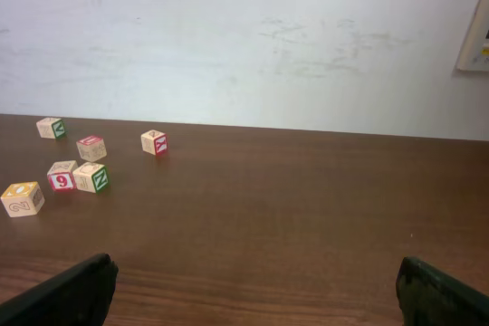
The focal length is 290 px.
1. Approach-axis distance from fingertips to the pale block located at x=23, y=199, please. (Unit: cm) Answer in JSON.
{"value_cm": 22.7}
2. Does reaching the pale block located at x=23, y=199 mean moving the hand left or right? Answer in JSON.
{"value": "left"}
